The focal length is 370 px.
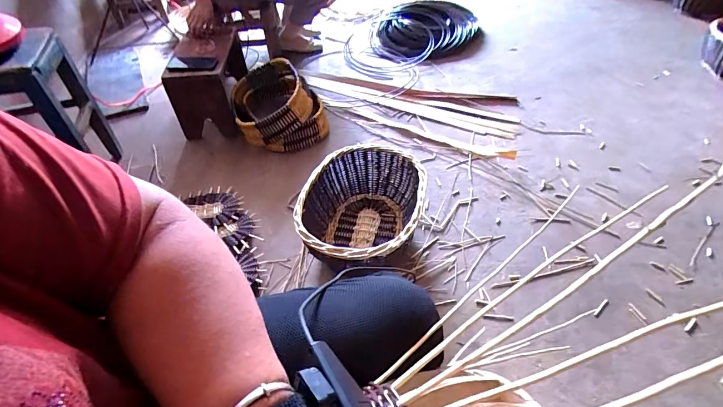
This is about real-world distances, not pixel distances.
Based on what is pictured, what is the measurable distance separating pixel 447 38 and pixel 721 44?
1311 millimetres

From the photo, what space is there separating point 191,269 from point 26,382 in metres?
0.104

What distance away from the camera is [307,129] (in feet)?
4.488

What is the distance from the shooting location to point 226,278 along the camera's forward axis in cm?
27.3

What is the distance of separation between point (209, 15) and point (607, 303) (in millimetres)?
1759

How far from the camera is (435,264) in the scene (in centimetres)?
100.6

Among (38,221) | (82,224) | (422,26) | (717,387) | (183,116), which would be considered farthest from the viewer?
(422,26)

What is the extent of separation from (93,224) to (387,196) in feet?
3.160

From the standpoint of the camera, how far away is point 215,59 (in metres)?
1.411

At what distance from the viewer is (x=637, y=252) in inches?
41.03

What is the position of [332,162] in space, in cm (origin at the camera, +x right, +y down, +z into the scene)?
(-8.5, -12.1, 108.3)

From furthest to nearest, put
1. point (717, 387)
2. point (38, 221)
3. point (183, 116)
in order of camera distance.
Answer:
point (183, 116) → point (717, 387) → point (38, 221)

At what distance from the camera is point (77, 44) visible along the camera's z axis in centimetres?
195.8

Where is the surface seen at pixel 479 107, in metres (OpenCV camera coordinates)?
(0.503, -0.411, 1.565)

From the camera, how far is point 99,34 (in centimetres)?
205.0

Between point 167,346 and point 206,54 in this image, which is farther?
point 206,54

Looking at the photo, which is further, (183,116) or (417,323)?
(183,116)

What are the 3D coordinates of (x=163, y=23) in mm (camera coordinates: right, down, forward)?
(-1142, -1043, 2113)

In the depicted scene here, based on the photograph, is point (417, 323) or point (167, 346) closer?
point (167, 346)

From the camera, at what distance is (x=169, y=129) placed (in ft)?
5.587

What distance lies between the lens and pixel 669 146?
1445mm

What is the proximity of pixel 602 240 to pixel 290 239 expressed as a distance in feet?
3.008

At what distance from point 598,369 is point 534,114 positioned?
1066 mm
